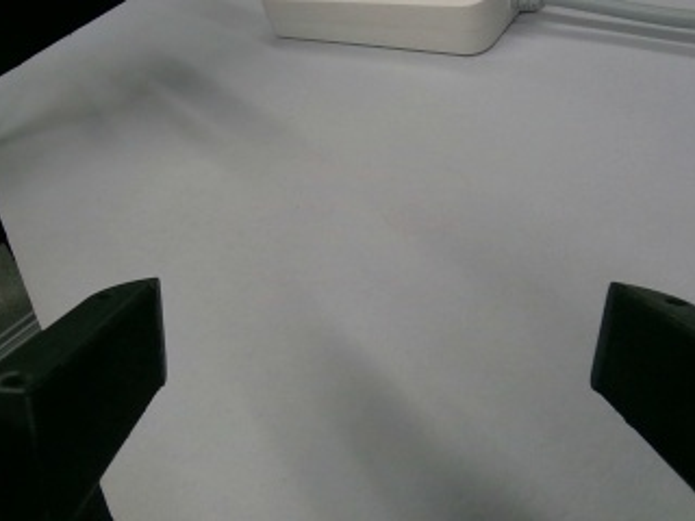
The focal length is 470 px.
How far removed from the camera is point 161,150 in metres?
0.292

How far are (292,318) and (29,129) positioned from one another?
12.93 inches

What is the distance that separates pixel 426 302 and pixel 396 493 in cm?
6.5

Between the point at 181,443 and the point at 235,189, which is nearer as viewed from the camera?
the point at 181,443

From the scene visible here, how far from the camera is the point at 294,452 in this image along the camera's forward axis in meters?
0.155

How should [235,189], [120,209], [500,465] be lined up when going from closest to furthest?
[500,465] → [235,189] → [120,209]

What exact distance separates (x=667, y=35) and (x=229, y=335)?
0.235 m

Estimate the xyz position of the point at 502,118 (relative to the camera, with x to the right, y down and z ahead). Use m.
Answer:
(0.071, -0.065, 0.218)

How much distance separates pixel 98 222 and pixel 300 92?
141 millimetres

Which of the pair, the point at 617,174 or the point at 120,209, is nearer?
the point at 617,174

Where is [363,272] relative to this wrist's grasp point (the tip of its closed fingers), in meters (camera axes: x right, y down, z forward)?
(0.002, -0.002, 0.078)

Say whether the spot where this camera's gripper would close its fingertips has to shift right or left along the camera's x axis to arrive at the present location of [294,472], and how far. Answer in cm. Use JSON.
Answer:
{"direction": "left", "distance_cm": 2.2}

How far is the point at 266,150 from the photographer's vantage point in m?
0.259

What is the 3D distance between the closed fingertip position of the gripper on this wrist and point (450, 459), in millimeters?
65

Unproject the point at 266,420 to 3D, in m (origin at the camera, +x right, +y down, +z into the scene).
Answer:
(-0.029, 0.056, 0.165)

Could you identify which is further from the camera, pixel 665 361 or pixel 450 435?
pixel 450 435

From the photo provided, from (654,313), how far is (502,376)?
81 mm

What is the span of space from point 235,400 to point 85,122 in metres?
0.283

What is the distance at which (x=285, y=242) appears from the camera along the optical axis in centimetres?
21.3

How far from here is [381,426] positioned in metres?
0.152

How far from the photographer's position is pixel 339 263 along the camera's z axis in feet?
0.645

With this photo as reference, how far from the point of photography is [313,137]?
0.252 m

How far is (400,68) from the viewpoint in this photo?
10.47 inches

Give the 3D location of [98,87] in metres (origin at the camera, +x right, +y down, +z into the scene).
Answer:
(-0.205, -0.143, 0.380)

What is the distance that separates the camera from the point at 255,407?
0.554 feet

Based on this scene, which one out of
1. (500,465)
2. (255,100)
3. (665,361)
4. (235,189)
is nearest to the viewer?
(665,361)

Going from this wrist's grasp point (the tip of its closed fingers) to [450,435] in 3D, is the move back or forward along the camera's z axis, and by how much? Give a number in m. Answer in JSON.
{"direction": "forward", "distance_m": 0.032}
